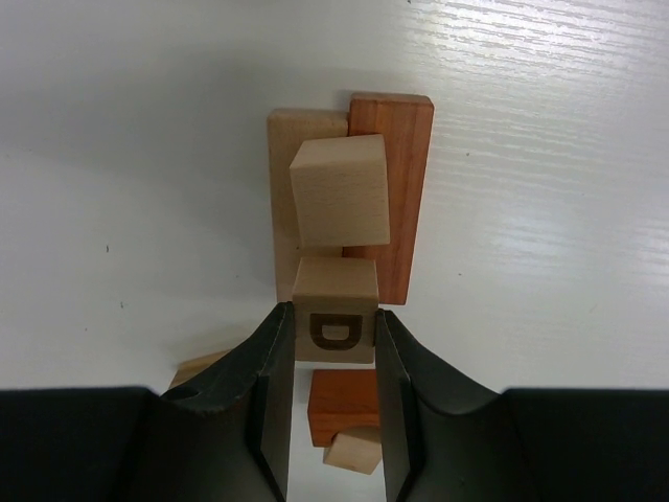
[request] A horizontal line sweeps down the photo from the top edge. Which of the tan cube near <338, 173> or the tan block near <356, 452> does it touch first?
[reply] the tan cube
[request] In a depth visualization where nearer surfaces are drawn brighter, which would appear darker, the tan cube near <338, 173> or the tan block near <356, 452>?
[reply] the tan block
